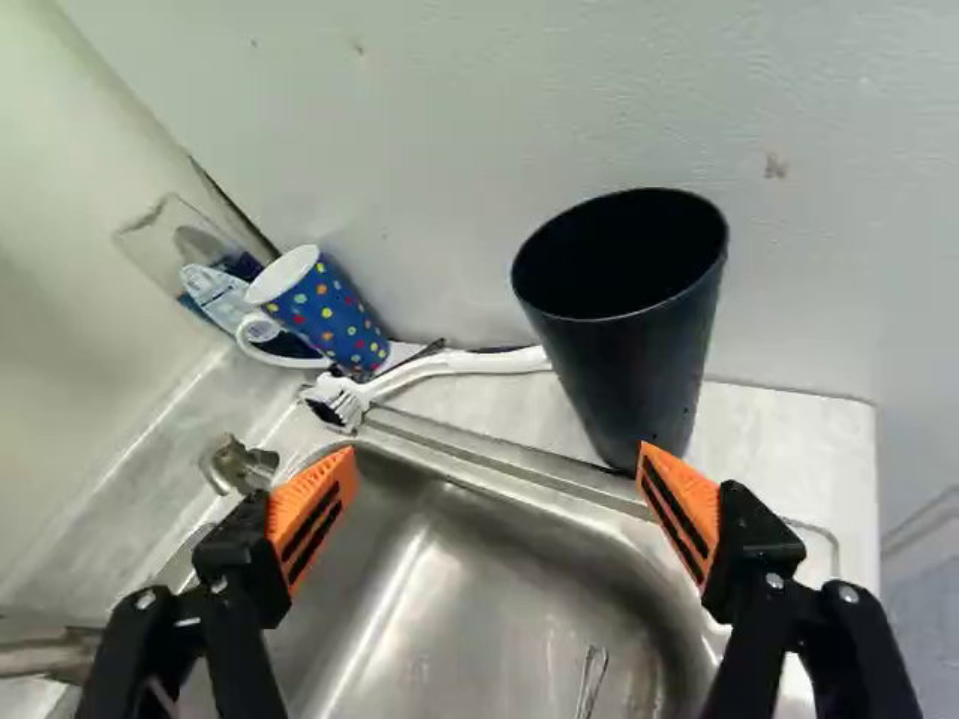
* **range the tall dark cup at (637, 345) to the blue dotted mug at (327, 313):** 32.9 cm
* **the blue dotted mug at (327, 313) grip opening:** 8.3 cm
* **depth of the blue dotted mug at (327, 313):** 37.4 cm
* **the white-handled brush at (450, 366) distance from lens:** 37.3 cm
